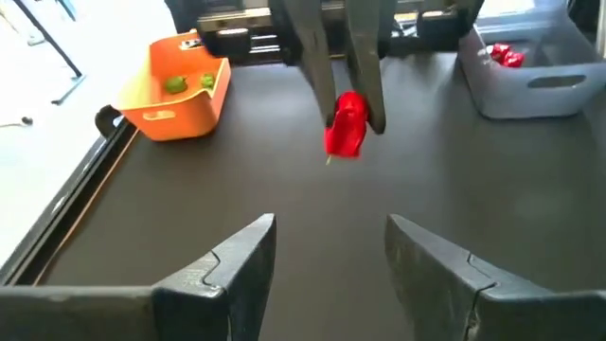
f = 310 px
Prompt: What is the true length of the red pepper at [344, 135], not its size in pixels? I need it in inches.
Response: 1.3 inches.

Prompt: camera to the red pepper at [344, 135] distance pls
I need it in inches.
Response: 6.1 inches.

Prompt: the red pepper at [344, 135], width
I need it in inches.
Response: 0.6 inches.

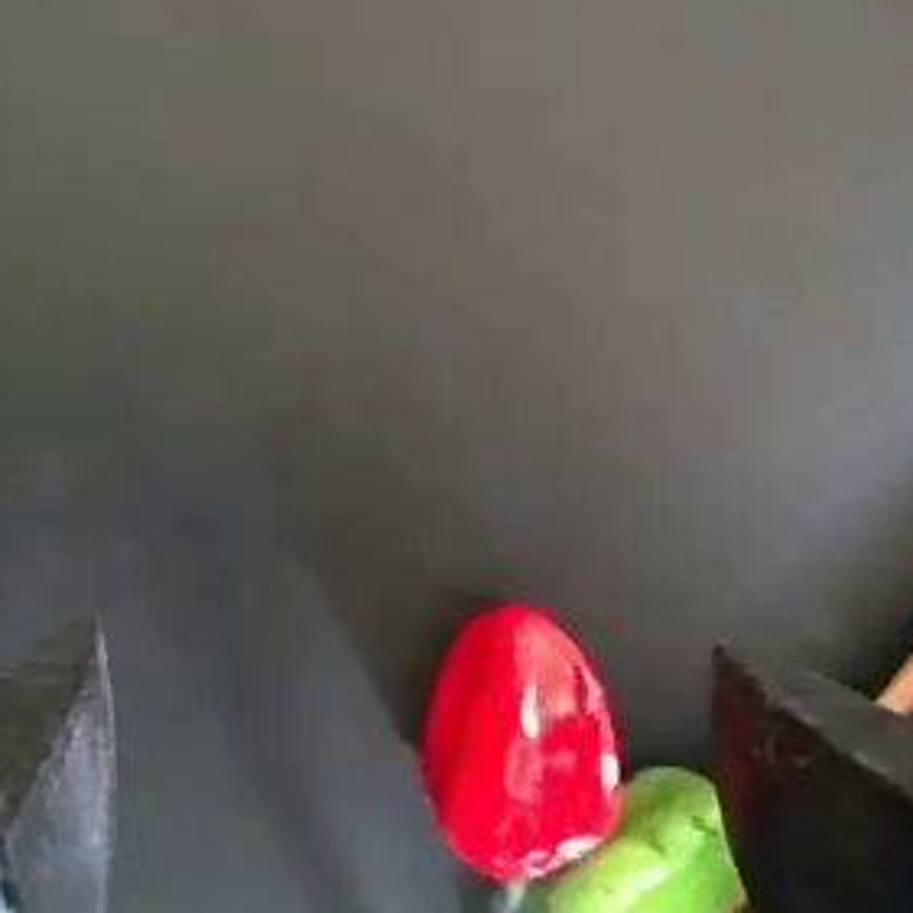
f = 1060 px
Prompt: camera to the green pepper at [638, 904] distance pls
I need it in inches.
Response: 6.4 inches.

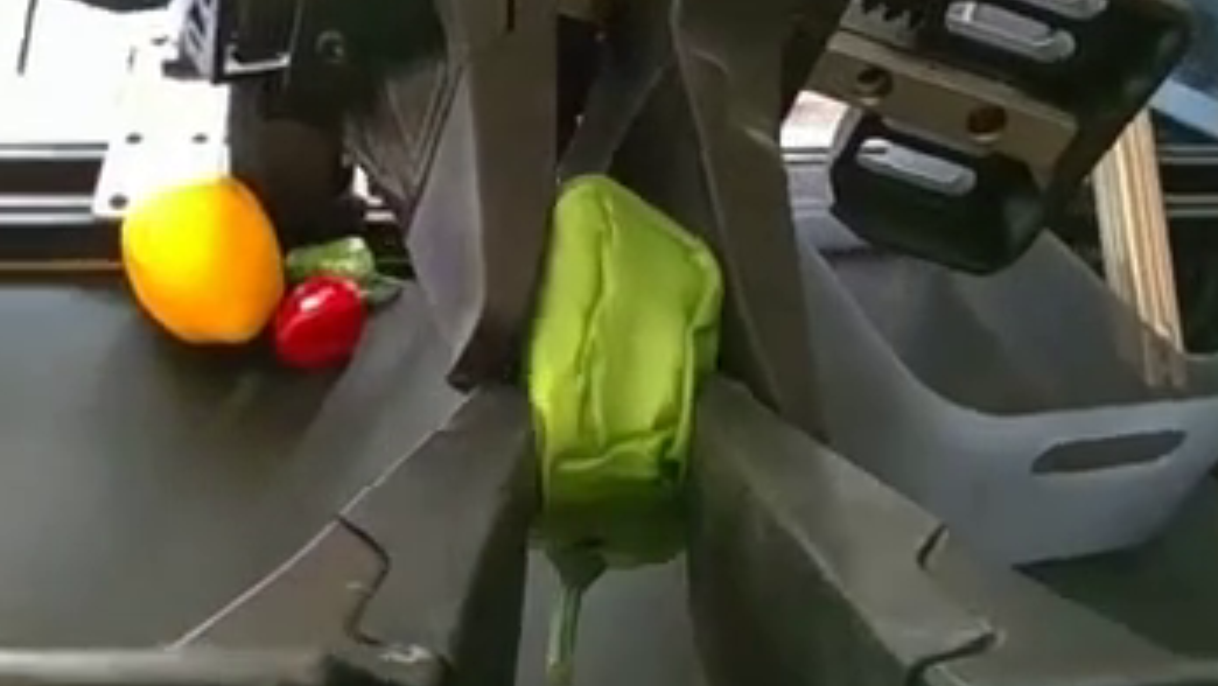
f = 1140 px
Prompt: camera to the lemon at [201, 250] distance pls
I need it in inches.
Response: 16.4 inches.

